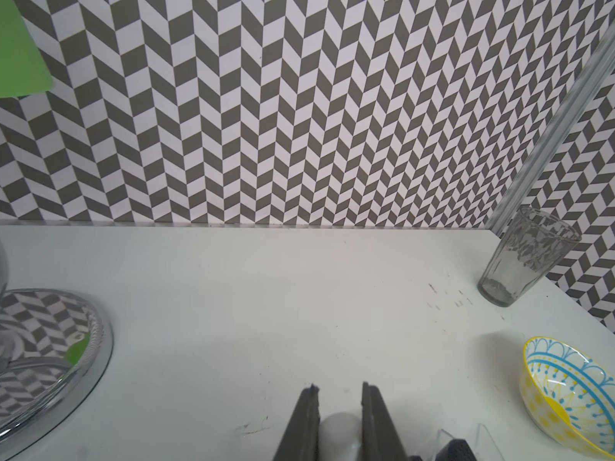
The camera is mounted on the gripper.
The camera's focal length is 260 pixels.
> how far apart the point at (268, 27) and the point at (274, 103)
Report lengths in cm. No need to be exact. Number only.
8
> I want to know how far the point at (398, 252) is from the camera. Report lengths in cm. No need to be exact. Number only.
47
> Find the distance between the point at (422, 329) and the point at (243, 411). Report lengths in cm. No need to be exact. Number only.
24
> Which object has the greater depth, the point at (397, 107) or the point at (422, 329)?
point at (397, 107)
